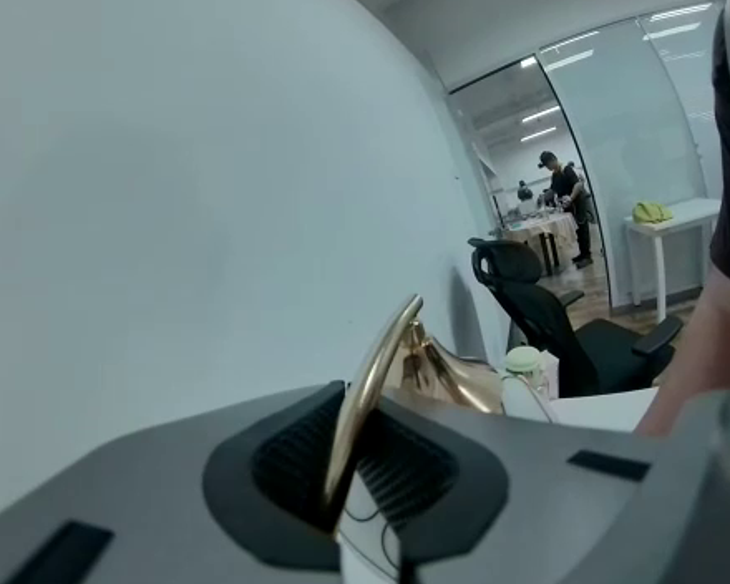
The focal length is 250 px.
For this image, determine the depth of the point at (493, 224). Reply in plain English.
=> Around 58.3 inches.
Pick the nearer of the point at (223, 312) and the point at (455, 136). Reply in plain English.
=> The point at (223, 312) sits closer.
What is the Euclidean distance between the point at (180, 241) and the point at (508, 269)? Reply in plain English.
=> That's roughly 32.8 inches.
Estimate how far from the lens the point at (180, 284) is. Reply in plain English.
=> The depth is 9.1 inches.
